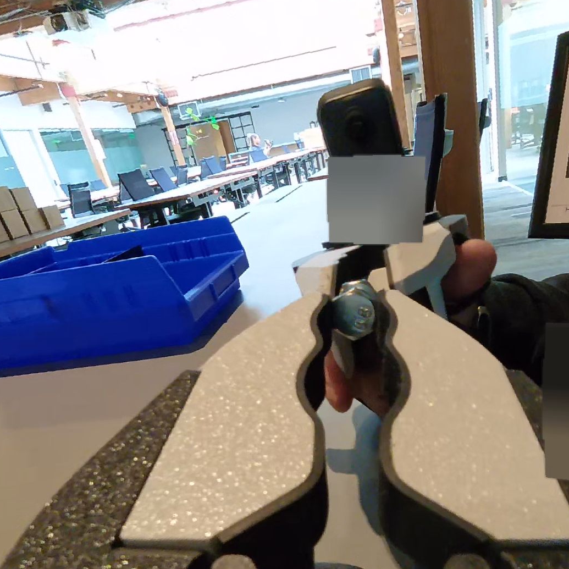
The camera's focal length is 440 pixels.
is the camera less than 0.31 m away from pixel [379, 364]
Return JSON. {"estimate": true}
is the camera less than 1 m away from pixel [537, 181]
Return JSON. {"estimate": true}
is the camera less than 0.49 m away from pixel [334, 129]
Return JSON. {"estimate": true}
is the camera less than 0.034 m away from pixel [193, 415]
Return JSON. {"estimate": false}
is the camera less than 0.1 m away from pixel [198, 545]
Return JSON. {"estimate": true}
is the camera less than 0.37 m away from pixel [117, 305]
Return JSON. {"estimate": false}
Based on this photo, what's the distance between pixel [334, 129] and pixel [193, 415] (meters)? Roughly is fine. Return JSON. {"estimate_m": 0.22}
